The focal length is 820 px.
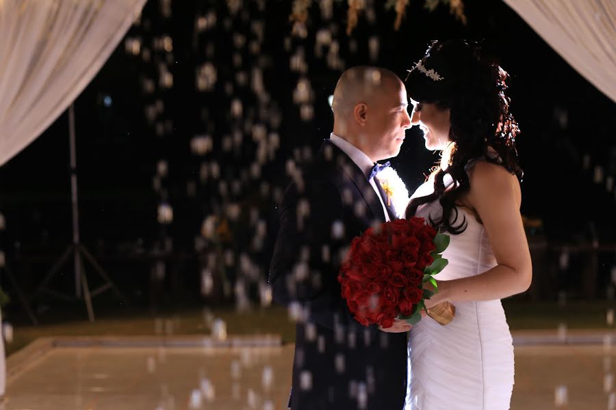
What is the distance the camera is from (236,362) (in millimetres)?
5473

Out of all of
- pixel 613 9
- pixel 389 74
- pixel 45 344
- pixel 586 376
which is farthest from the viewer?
pixel 45 344

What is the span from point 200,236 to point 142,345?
639 centimetres

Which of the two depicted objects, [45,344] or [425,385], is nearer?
[425,385]

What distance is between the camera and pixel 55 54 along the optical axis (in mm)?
4402

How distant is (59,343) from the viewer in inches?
237

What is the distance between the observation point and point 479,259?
2.20 meters

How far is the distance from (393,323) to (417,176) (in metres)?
9.31

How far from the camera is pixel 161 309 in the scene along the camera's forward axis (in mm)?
7621

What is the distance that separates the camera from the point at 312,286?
6.56 ft

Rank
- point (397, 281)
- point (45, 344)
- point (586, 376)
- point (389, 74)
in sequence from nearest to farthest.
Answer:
point (397, 281) → point (389, 74) → point (586, 376) → point (45, 344)

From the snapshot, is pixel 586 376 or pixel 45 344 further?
pixel 45 344

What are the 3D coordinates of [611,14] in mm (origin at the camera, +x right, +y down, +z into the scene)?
(1497, -943, 4059)

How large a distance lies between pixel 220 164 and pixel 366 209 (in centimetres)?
1213

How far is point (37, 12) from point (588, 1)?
2808 mm

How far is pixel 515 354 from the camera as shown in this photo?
5574 millimetres

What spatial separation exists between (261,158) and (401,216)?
1144 centimetres

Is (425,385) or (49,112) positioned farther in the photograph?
(49,112)

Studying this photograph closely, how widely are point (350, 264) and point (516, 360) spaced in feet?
12.4

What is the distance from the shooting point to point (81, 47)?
4.43m

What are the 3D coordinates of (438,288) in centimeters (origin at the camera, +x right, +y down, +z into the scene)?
(32, 21, 204)

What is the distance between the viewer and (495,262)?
2.25 metres

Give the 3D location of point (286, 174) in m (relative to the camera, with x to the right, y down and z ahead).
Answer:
(-0.34, -0.49, 13.13)
